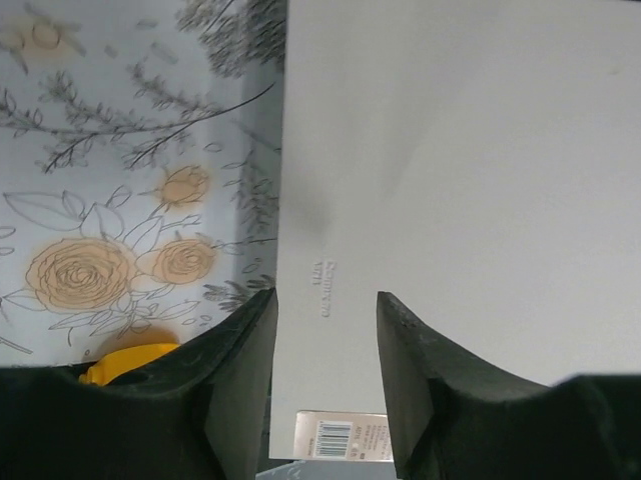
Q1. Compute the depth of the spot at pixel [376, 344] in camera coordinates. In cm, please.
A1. 19.6 centimetres

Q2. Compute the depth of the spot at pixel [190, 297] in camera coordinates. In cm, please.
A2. 21.4 centimetres

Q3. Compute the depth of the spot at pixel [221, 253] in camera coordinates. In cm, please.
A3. 20.6 centimetres

